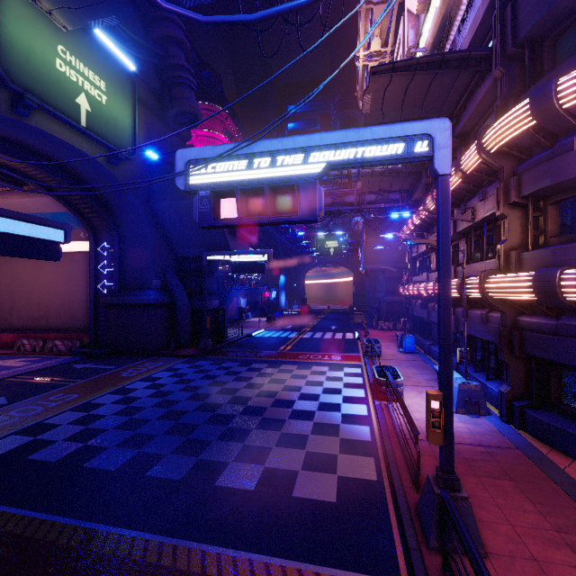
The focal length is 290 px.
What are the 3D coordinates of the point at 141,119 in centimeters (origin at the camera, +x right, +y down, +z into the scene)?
(-1023, -1180, 2014)

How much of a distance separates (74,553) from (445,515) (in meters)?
6.10

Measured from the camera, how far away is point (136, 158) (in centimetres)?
1959

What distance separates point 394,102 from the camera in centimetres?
1284

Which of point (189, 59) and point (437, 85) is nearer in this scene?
point (437, 85)

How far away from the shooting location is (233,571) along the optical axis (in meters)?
4.55

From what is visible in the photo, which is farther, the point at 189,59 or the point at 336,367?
the point at 189,59

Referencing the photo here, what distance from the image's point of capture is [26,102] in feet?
40.1

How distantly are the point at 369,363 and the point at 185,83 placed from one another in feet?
75.2

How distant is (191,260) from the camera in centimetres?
2392

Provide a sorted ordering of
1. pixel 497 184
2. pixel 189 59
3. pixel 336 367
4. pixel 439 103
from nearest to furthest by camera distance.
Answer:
pixel 497 184, pixel 439 103, pixel 336 367, pixel 189 59

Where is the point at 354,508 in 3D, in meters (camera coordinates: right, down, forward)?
(1.35, 4.50, 5.89)

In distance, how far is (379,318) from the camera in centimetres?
4103

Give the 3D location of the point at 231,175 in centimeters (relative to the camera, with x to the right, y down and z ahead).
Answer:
(-115, -230, 587)

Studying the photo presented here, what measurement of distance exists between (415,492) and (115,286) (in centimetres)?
2208

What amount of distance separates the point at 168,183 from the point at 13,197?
10.6 meters

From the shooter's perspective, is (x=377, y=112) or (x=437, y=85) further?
(x=377, y=112)

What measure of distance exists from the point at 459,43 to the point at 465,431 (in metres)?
16.5

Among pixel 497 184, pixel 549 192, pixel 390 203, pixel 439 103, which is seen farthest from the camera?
pixel 390 203

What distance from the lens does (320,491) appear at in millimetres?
6367

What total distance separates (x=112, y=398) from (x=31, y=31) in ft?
53.5

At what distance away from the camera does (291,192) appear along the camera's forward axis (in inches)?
223

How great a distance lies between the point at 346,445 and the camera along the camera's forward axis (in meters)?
8.30
